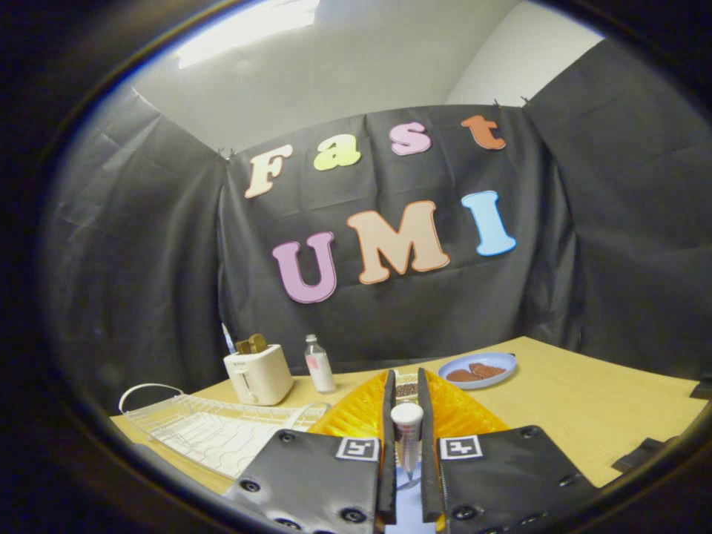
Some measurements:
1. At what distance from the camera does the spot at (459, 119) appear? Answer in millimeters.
983 mm.
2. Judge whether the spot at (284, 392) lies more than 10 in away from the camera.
Yes.
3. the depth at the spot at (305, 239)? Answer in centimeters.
106.7 cm.
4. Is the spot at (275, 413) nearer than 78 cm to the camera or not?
Yes.
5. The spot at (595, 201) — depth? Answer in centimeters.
57.7 cm.
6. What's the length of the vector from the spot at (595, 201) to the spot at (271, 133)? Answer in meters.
1.894 m.
